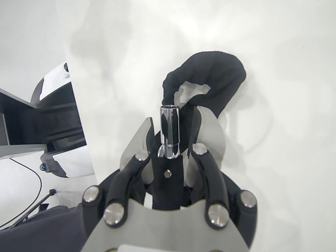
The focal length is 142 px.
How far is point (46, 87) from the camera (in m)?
0.707
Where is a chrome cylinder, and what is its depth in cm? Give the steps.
Position in the image: (170, 133)
Edge pixels: (168, 105), (168, 158)
Span in pixels = 158 - 105 = 53 px
Actual span: about 4.2 cm
Depth = focal length * actual span / span in pixels = 142 * 4.2 / 53 = 11.3 cm
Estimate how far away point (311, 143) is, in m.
0.124
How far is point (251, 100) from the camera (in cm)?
14.0
